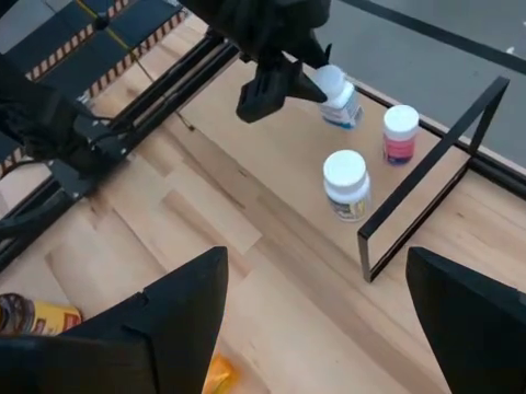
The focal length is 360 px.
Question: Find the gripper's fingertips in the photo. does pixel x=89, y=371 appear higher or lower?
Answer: lower

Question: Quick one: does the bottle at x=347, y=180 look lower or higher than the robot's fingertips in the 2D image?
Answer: higher

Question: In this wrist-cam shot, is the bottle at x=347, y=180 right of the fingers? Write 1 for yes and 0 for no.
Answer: 1

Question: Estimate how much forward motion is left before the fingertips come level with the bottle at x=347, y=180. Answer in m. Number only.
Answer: 0.251

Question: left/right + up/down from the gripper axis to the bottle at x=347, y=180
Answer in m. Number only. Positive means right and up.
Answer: [0.051, -0.053]

